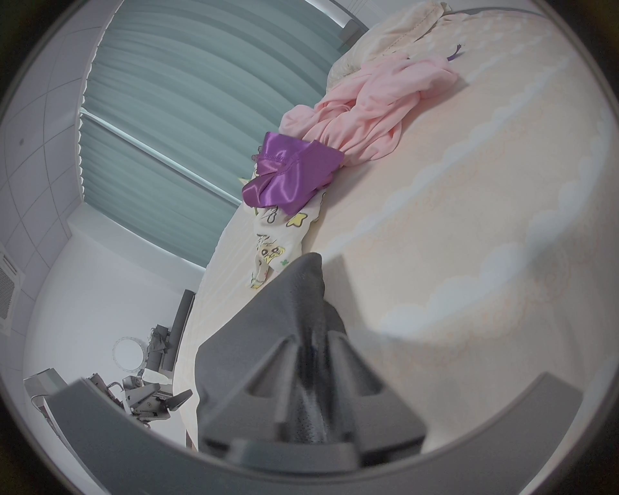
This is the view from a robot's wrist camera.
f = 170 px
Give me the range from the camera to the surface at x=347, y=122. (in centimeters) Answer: 14.3 cm
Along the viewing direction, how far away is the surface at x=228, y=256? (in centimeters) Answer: 61.1 cm
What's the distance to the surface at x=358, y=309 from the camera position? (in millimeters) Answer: 101 mm
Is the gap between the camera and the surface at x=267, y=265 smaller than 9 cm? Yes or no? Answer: no
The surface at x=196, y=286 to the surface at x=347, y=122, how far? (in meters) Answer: 2.880 m
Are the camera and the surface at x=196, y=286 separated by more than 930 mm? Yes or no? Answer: yes
